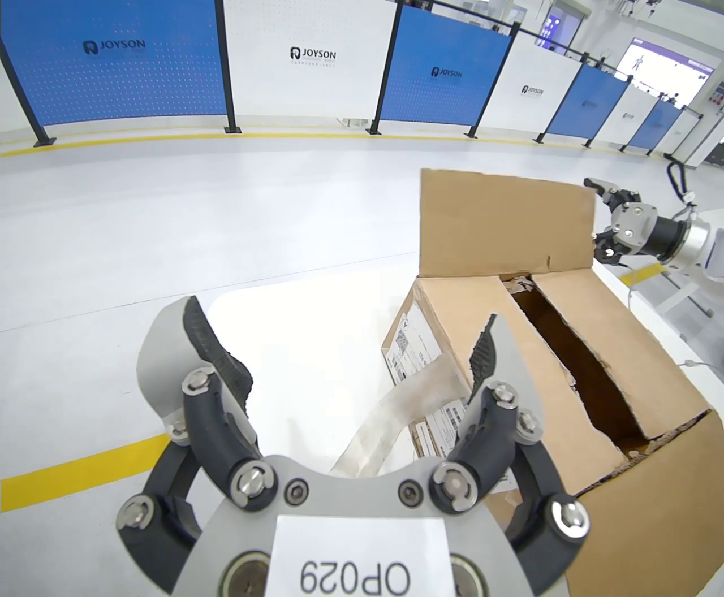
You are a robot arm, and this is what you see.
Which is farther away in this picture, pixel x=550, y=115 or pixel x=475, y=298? Pixel x=550, y=115.
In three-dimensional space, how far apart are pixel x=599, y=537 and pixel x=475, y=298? 22.2 centimetres.
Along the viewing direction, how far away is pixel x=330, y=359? 40.5 centimetres.
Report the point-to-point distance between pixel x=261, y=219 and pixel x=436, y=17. 250.4 centimetres.
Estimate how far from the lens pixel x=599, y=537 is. 17.1 centimetres.
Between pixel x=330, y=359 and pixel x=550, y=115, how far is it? 478.1 centimetres.
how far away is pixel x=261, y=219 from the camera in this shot 163.2 centimetres.
